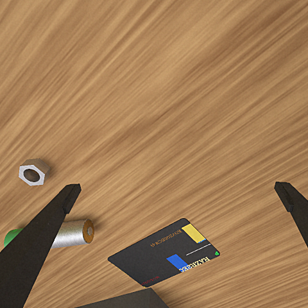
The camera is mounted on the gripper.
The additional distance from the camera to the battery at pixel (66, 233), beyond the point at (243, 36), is 0.064 meters.
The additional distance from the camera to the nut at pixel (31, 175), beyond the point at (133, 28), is 0.051 meters.
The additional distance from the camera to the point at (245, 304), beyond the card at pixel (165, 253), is 0.031 meters.
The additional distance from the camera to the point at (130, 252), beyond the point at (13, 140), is 0.046 meters.
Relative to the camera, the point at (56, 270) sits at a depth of 0.234 meters.
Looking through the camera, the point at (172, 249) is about 0.204 meters away.
